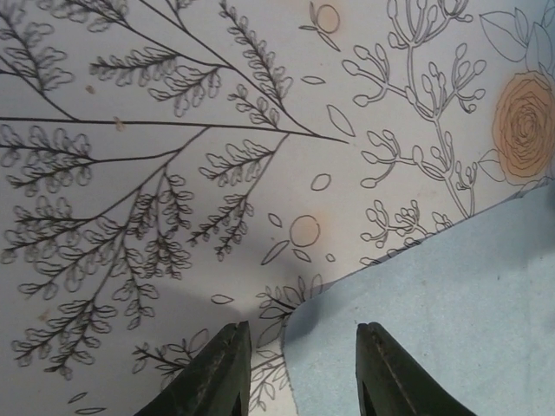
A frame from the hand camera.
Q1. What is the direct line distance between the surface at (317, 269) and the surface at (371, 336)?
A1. ~2.9 centimeters

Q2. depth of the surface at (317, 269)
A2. ~10.5 centimeters

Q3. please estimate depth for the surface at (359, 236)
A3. ~10.9 centimeters

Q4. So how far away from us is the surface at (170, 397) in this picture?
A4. ~6.0 centimeters

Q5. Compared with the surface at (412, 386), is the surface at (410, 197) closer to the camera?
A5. Nope

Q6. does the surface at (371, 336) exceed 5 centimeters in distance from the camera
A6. Yep

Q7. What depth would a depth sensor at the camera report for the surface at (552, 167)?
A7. ~14.1 centimeters

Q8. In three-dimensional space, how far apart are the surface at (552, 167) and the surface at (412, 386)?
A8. ~12.7 centimeters

